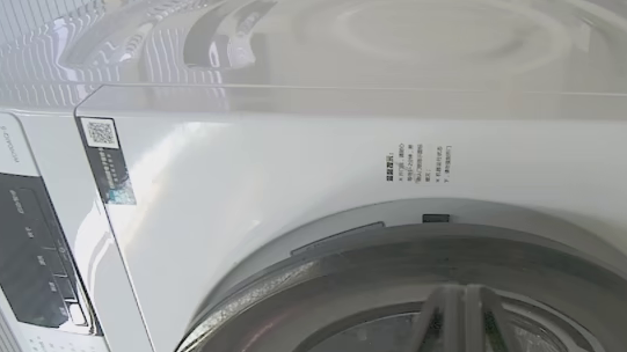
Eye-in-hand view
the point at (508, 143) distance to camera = 0.393 meters
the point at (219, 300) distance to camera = 0.475 meters
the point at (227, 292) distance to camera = 0.468 meters
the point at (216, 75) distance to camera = 0.474 meters
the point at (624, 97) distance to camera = 0.416 meters
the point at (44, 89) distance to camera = 0.459 meters
